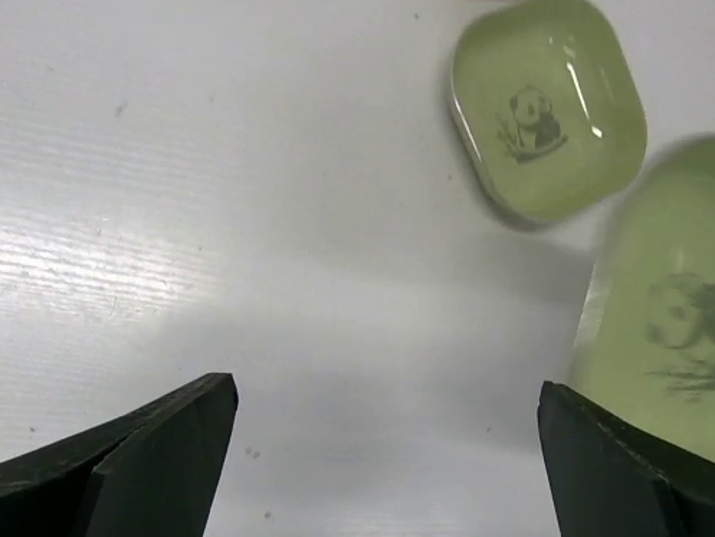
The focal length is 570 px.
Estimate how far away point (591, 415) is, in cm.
11.4
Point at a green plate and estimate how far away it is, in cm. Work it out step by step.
Position in the image: (547, 108)
Edge pixels: (508, 8), (585, 204)
Span in pixels = sqrt((585 - 508)^2 + (204 - 8)^2) = 211 px
Actual span: about 14.6 cm
Depth = focal length * actual span / span in pixels = 570 * 14.6 / 211 = 39.4 cm
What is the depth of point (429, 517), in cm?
38.9
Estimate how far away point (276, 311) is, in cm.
34.8
